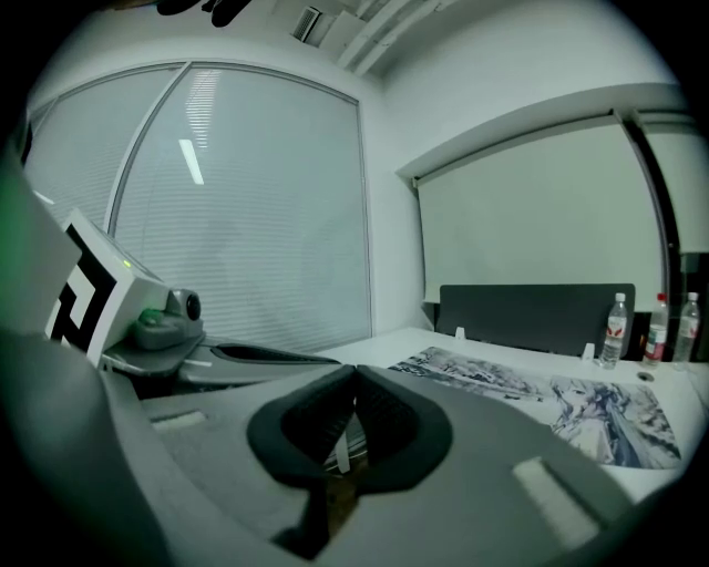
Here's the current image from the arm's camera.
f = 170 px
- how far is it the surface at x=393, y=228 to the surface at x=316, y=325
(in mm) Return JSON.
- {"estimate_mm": 697}
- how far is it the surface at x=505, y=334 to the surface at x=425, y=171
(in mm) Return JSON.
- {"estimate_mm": 1063}
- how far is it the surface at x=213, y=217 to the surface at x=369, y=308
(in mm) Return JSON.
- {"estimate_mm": 806}
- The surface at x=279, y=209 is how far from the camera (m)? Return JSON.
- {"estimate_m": 0.629}
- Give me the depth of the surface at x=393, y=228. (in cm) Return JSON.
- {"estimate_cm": 96.1}
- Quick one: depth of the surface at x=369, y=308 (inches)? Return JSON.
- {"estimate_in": 34.0}
